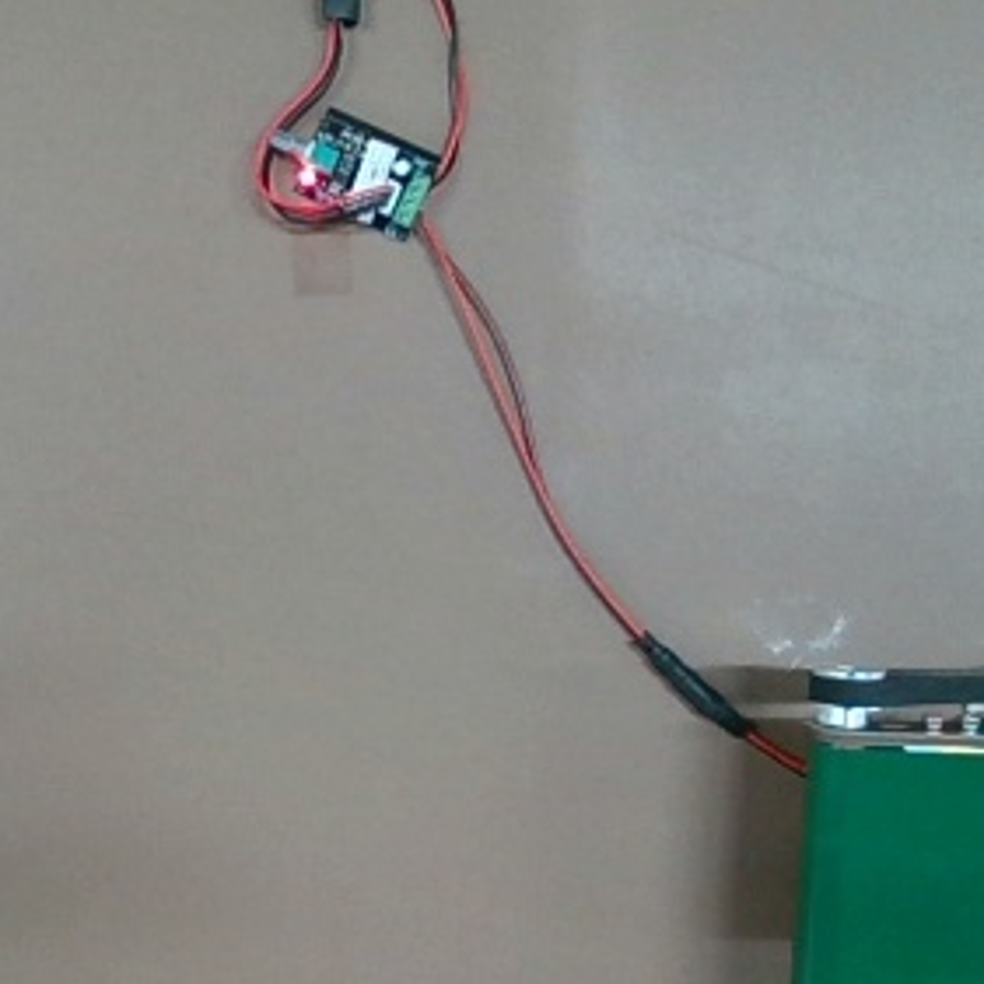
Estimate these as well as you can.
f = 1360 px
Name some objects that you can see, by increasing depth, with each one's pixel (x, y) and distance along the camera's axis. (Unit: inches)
- small circuit board: [351, 159], 20.7 in
- black cable connector: [684, 681], 22.0 in

